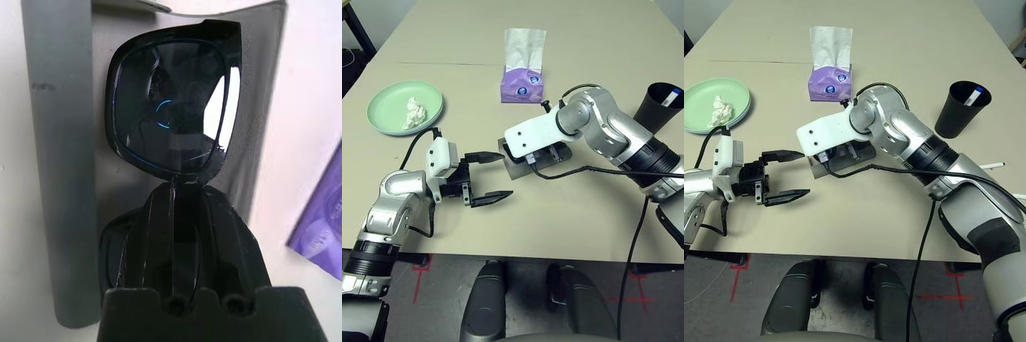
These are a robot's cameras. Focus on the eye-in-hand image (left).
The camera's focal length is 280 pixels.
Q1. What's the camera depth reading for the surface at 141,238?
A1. 94 mm

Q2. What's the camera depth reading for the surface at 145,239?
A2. 91 mm

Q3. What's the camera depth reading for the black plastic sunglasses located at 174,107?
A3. 116 mm

